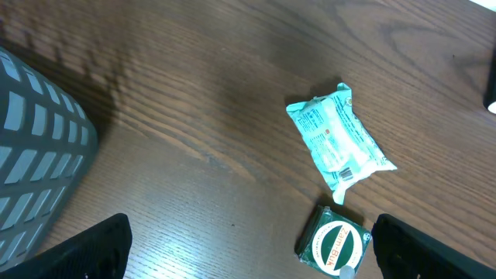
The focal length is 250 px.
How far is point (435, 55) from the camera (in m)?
0.341
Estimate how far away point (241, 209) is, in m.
0.288
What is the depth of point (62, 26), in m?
0.298
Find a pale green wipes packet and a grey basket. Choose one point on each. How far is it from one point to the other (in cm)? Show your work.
Pale green wipes packet: pixel (349, 157), depth ≈ 27.2 cm
Grey basket: pixel (49, 144), depth ≈ 18.0 cm
Difference in the image plane ≈ 25.3 cm
Depth difference = 27.2 − 18.0 = 9.2 cm
Straight-line distance = √(difference in the image plane² + depth difference²) = √(25.3² + 9.2²) = 26.9 cm
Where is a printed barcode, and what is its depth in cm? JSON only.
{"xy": [345, 174], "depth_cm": 27.3}
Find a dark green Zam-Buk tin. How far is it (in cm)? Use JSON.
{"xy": [331, 247], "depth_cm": 26.7}
